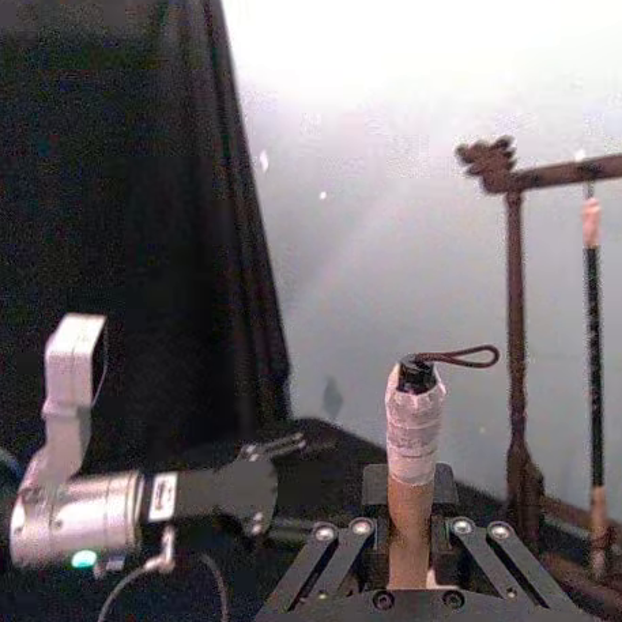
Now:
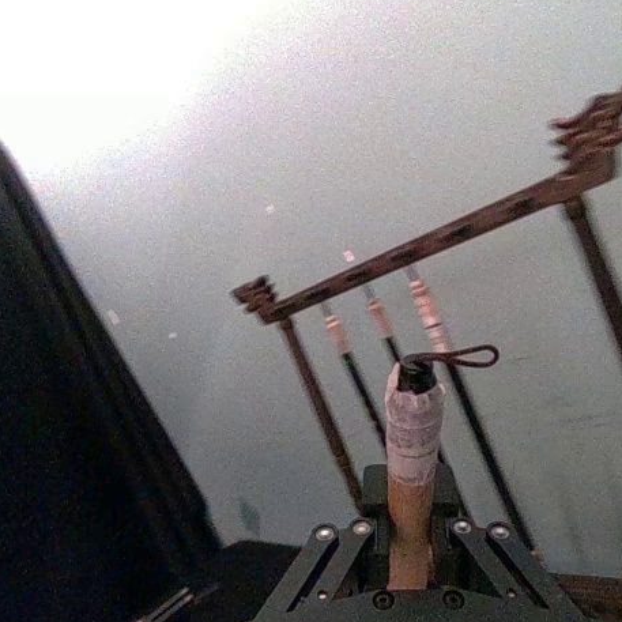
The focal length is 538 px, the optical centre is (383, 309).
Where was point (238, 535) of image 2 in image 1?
[312, 412]
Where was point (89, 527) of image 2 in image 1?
[181, 352]
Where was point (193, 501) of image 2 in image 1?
[280, 365]
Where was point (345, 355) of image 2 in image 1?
[590, 250]
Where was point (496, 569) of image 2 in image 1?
on the gripper
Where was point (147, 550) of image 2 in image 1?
[223, 394]
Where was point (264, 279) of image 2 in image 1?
[507, 141]
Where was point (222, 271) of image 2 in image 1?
[409, 141]
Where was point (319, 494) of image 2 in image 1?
hidden
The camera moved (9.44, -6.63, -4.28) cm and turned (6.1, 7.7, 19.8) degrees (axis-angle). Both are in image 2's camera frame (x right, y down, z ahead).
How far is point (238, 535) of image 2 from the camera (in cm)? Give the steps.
Same point in image 1: (312, 412)
Lens distortion: small
Corrected for the turn = (312, 412) rotated by (-6.1, -7.7, -19.8) degrees = (287, 507)
Shift in x = 287 - 238 = 49 px
Pixels from centre = 287 - 383 = -96 px
Depth = (focal length * move right - pixels from centre * move ahead) / shift = (538 * 9.44 - (-96) * (-4.28)) / 49 = (5078.72 - 410.88) / 49 = 4667.84 / 49 = 95.3 cm
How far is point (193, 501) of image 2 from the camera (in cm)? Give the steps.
Same point in image 1: (280, 365)
Lens distortion: small
Corrected for the turn = (280, 365) rotated by (-6.1, -7.7, -19.8) degrees = (238, 472)
Shift in x = 238 - 193 = 45 px
Pixels from centre = 238 - 383 = -145 px
Depth = (focal length * move right - pixels from centre * move ahead) / shift = (538 * 9.44 - (-145) * (-4.28)) / 45 = (5078.72 - 620.6) / 45 = 4458.12 / 45 = 99.1 cm
